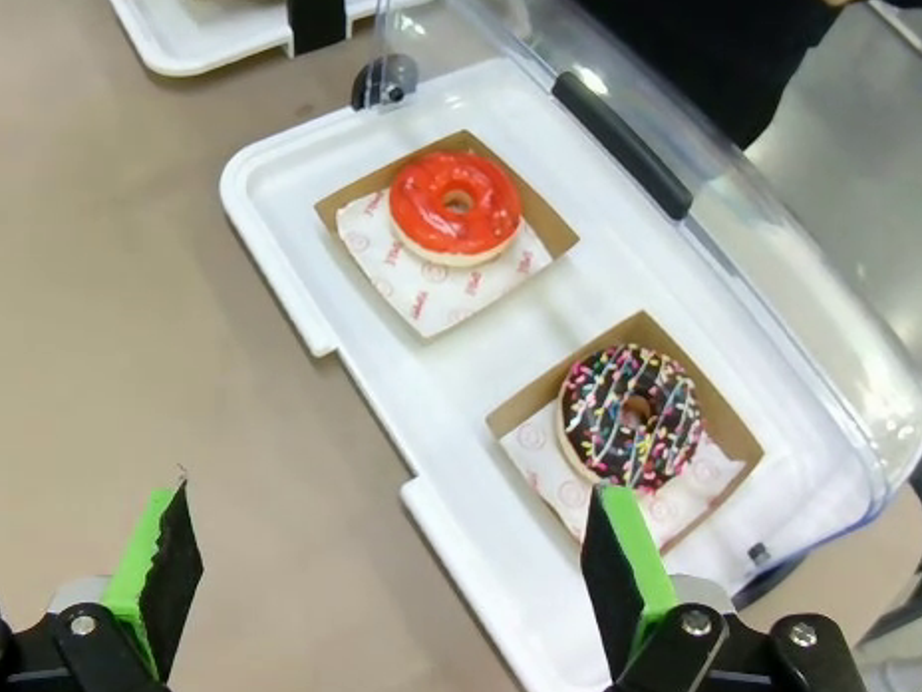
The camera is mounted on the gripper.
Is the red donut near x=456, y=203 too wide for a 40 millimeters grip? Yes
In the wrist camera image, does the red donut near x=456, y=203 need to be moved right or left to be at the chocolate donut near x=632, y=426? Right
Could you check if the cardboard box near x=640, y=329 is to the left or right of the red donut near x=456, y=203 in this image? Right
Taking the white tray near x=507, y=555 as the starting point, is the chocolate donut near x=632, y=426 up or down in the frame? Up
